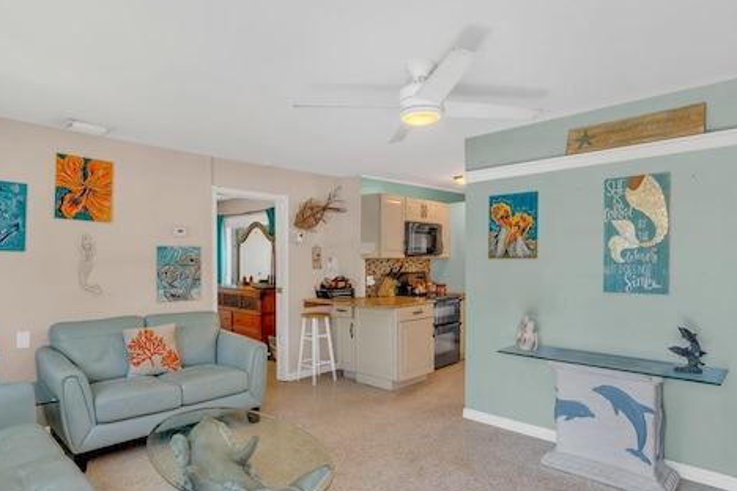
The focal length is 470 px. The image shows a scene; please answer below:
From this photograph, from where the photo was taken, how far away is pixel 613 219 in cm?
316

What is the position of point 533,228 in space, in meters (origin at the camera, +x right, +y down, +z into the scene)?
(1.23, -0.12, 3.54)

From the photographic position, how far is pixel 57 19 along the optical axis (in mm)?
2061

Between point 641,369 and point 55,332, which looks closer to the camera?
point 641,369

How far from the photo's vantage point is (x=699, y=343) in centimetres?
280

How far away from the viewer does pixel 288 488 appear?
1.93 metres

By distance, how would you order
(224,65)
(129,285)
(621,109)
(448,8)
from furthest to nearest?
1. (129,285)
2. (621,109)
3. (224,65)
4. (448,8)

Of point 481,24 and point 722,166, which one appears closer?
point 481,24

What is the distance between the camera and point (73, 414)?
280 cm

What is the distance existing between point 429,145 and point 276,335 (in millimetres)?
2824

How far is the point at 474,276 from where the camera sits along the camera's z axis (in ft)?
12.6

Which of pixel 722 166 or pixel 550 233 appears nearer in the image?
pixel 722 166

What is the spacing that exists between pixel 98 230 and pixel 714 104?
14.5ft

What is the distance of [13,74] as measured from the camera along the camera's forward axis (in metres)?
2.63

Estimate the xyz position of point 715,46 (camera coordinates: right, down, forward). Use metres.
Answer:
(1.70, -0.97, 2.37)

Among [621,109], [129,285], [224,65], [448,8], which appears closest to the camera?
[448,8]

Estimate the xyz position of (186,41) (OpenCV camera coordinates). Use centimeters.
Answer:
(-86, -96, 226)

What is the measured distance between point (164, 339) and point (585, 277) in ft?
10.5

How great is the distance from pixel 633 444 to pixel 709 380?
58 cm

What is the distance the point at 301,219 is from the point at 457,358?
8.60 ft

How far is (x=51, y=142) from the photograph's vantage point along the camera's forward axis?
3.59 meters

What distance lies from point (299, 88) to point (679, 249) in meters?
2.51

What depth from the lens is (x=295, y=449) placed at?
2.33m
